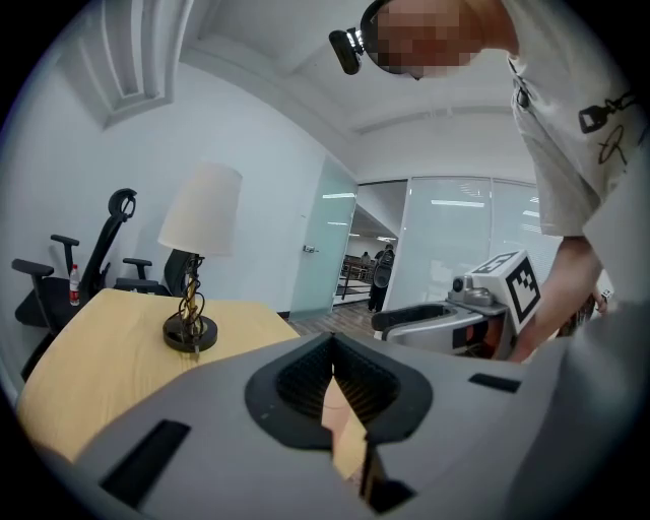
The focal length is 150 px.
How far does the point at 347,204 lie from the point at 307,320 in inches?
72.72

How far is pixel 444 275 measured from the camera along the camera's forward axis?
1487mm

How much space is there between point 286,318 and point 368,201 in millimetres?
2520

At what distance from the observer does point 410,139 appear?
1826 millimetres

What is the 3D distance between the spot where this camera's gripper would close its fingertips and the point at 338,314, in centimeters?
255.5

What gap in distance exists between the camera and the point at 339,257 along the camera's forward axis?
2394 mm

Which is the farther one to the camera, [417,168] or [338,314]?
[338,314]

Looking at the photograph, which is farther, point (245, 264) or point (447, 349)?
point (245, 264)

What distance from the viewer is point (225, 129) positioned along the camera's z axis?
1007mm

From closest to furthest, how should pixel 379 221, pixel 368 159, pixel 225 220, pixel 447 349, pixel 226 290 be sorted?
pixel 447 349, pixel 225 220, pixel 226 290, pixel 368 159, pixel 379 221

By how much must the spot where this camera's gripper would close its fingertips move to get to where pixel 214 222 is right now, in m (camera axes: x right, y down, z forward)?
(-0.204, -0.116, 0.120)

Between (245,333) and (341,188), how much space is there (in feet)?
7.39

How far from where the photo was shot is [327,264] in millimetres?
2235

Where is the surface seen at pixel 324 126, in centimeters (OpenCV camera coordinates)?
(-3.6, -195.4, 185.0)

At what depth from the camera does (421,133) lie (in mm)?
1711

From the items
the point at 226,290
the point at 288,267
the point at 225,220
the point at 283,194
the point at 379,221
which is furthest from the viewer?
the point at 379,221

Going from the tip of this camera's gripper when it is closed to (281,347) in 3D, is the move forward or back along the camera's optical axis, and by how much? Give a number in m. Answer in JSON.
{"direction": "back", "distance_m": 0.029}

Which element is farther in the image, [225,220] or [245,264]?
[245,264]

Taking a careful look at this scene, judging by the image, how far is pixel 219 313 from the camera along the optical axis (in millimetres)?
407

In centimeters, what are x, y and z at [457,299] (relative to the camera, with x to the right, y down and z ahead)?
(16.6, 5.2, 15.8)

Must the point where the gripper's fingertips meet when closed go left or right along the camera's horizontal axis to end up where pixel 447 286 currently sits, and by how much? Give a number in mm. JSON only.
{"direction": "right", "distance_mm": 1342}

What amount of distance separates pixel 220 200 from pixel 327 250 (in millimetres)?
1965

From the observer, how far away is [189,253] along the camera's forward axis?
251mm

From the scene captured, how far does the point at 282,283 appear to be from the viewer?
5.844 feet

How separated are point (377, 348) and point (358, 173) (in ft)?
9.20

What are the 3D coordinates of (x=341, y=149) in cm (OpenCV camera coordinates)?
(23.9, -176.3, 217.0)

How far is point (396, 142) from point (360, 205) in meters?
1.26
